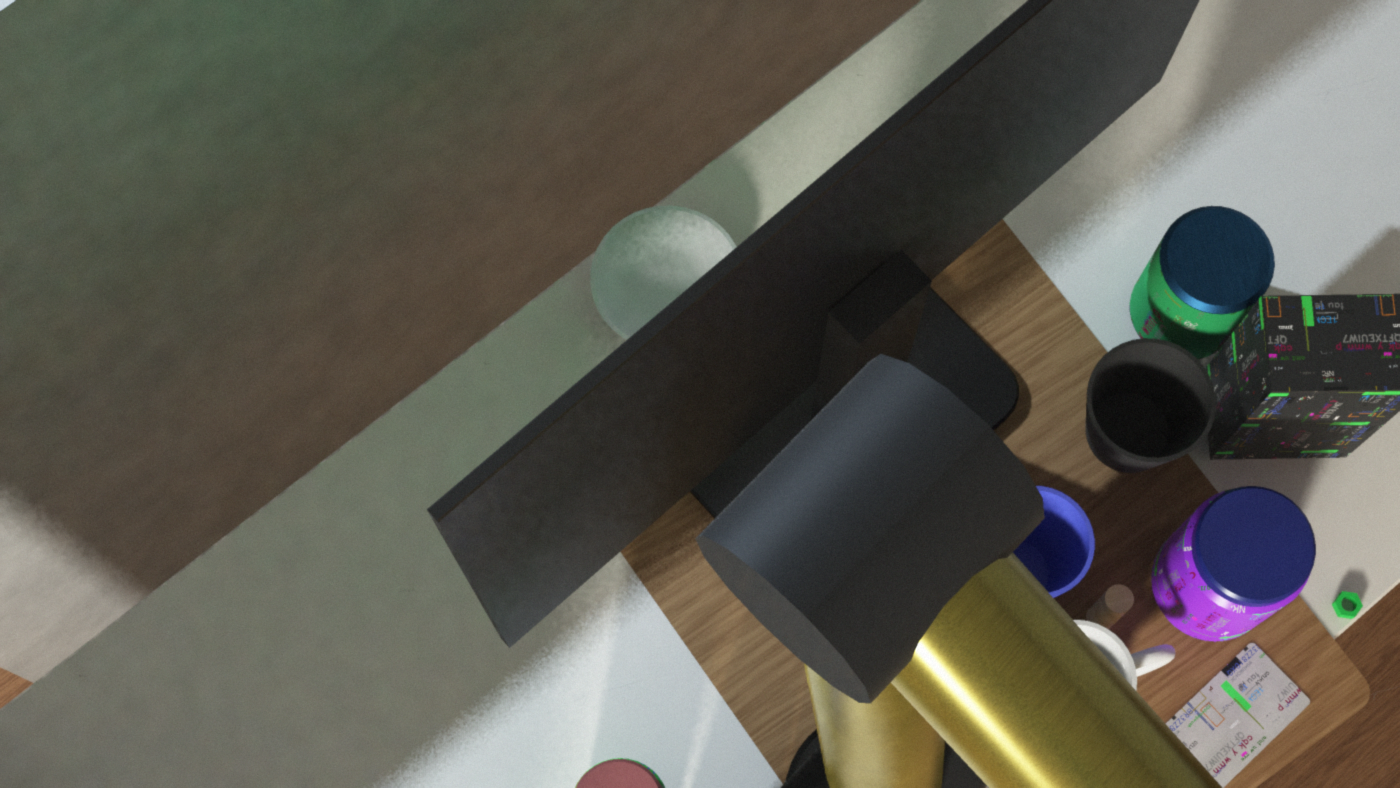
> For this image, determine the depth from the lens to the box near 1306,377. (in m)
1.27
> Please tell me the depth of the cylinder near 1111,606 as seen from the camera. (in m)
1.32
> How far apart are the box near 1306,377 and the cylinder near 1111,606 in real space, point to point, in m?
0.19
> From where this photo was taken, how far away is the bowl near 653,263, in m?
1.46
